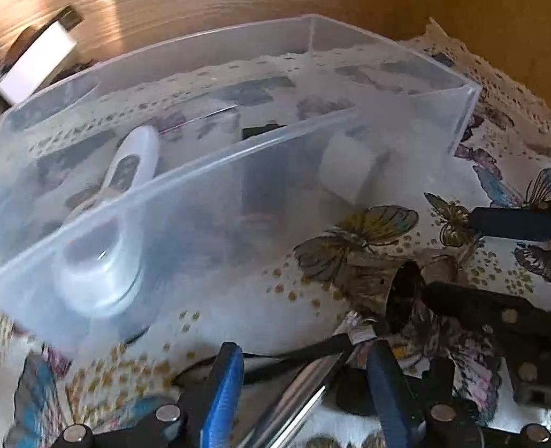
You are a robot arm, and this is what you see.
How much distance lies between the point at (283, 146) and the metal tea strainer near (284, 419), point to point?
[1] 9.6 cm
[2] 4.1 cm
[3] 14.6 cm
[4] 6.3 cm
1
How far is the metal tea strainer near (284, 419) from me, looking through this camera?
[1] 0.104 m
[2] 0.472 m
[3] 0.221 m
1
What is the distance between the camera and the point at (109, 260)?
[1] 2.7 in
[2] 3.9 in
2
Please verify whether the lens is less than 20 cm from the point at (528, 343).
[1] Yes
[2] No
1
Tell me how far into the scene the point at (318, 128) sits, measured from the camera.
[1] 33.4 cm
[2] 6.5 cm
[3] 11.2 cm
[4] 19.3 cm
3
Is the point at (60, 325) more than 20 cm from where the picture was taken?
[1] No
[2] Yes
1
